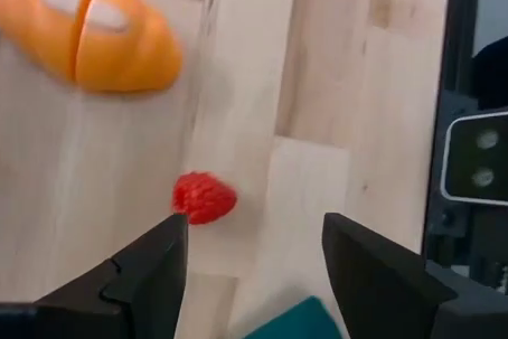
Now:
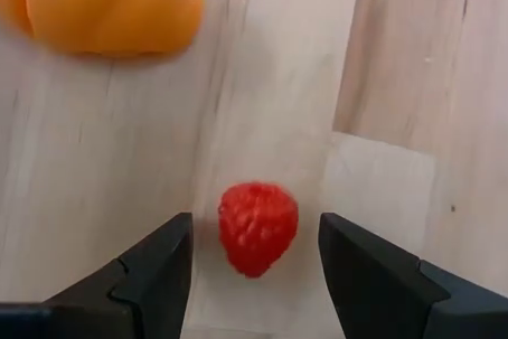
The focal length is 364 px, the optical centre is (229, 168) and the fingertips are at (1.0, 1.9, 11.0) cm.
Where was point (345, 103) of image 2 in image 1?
[282, 116]
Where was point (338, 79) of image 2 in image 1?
[276, 102]
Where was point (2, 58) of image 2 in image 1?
[53, 97]
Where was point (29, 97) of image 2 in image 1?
[71, 122]
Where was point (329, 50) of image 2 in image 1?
[269, 83]
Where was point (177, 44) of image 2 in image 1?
[165, 83]
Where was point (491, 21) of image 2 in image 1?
[384, 55]
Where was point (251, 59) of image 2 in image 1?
[216, 90]
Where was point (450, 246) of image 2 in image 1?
[364, 214]
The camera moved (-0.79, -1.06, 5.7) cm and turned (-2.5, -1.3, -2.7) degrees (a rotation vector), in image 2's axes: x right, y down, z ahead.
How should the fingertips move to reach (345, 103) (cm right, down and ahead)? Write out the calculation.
Match in image 1: (282, 116)
Lens distortion: small
Without the rotation = (282, 116) rotated by (2.5, 1.3, 2.7) degrees = (294, 102)
Shift in x = 294 − 345 = -51 px
Pixels from centre = 294 − 229 = 65 px
Depth = (focal length × move right − pixels from centre × move ahead) / shift = (364 × (-0.79) − 65 × 5.7) / (-51) = (-287.56 − 370.5) / (-51) = -658.06 / (-51) = 12.9 cm
Right of the camera = (x − centre x) × depth / focal length = (345 − 229) × 12.9 / 364 = 4.1 cm
Down from the camera = (y − centre y) × depth / focal length = (103 − 168) × 12.9 / 364 = -2.3 cm
From the fingertips = (right, down, depth) − fingertips = (4.1, -2.3, 12.9) − (1.0, 1.9, 11.0) = (3.1, -4.2, 1.9) cm
Between the fingers? no
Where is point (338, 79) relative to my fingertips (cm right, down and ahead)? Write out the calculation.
Match in image 1: (276, 102)
Lens distortion: small
Without the rotation = (276, 102) rotated by (2.5, 1.3, 2.7) degrees = (288, 88)
Shift in x = 288 − 338 = -50 px
Pixels from centre = 288 − 229 = 59 px
Depth = (focal length × move right − pixels from centre × move ahead) / shift = (364 × (-0.79) − 59 × 5.7) / (-50) = (-287.56 − 336.3) / (-50) = -623.86 / (-50) = 12.5 cm
Right of the camera = (x − centre x) × depth / focal length = (338 − 229) × 12.5 / 364 = 3.7 cm
Down from the camera = (y − centre y) × depth / focal length = (79 − 168) × 12.5 / 364 = -3.1 cm
From the fingertips = (right, down, depth) − fingertips = (3.7, -3.1, 12.5) − (1.0, 1.9, 11.0) = (2.7, -5.0, 1.5) cm
Between the fingers? no
